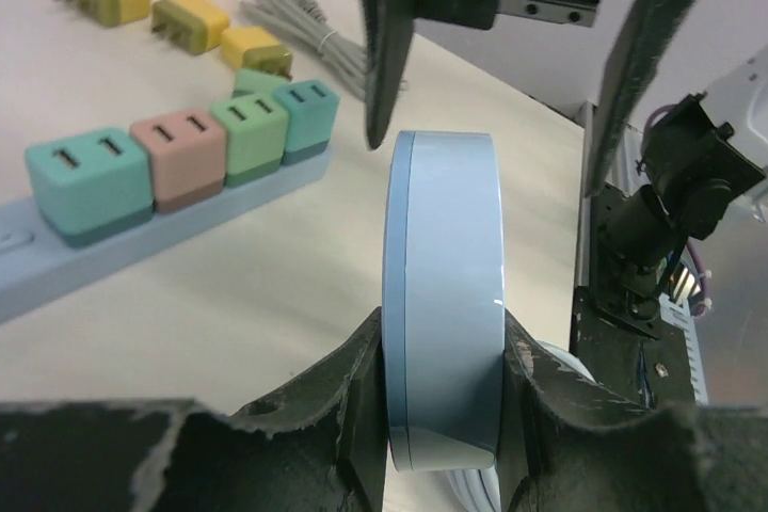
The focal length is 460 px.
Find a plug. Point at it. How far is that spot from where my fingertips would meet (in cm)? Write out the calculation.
Where the fingertips would meet: at (442, 315), depth ≈ 14.9 cm
Plug: at (88, 170), depth ≈ 19.4 cm
Forward = object depth - fingertip depth = 19.4 - 14.9 = 4.5 cm
Right of the fingertips ≈ -15.1 cm
Down from the fingertips ≈ -5.6 cm
Distance = √(forward² + right² + down²) = √(4.5² + (-15.1)² + (-5.6)²) = 16.7 cm
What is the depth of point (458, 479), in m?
0.238
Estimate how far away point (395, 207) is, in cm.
10.9
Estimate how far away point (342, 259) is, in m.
0.314
